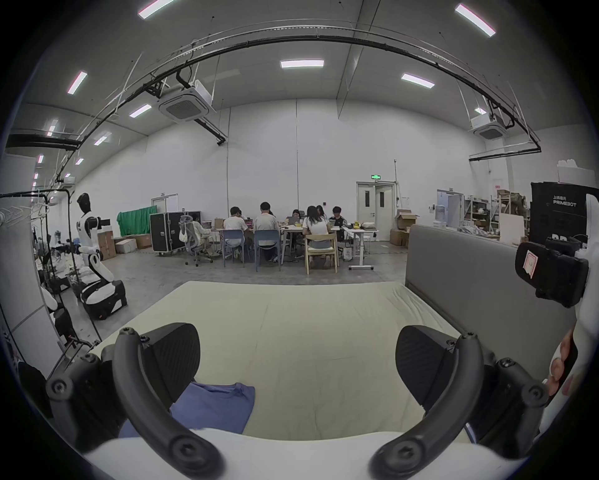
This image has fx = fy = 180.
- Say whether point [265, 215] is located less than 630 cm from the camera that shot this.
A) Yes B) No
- A
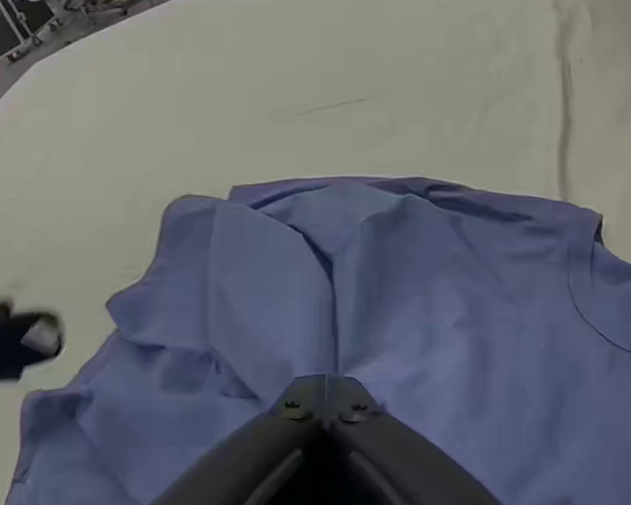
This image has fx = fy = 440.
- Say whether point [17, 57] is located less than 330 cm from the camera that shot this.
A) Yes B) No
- B
